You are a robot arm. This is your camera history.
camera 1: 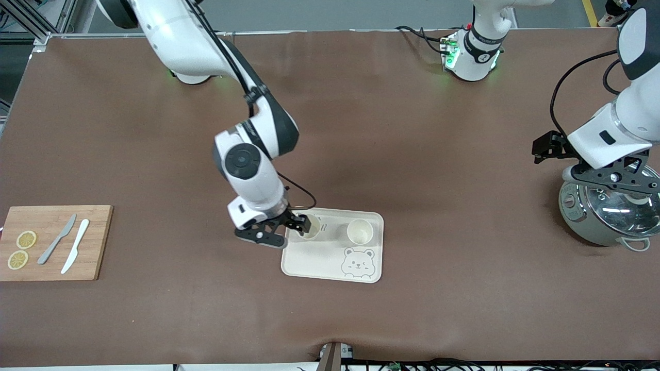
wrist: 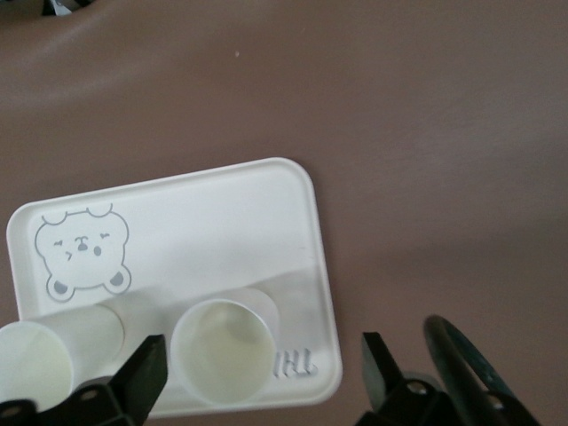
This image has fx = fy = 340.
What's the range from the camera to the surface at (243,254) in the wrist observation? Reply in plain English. The camera is 32.1 centimetres from the surface at (243,254) in the wrist observation.
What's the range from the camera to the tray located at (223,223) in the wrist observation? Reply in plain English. Somewhere near 32.3 centimetres.
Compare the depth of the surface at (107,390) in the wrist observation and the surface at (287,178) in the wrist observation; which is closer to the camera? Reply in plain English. Looks like the surface at (107,390) in the wrist observation.
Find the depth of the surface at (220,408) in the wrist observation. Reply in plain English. Looks like 32.8 centimetres.
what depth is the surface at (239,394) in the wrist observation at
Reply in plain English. About 26.5 centimetres.
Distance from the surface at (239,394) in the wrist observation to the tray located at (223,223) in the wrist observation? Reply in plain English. Around 14.6 centimetres, point to point.
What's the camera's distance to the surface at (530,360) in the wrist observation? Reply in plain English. Estimated at 29.4 centimetres.
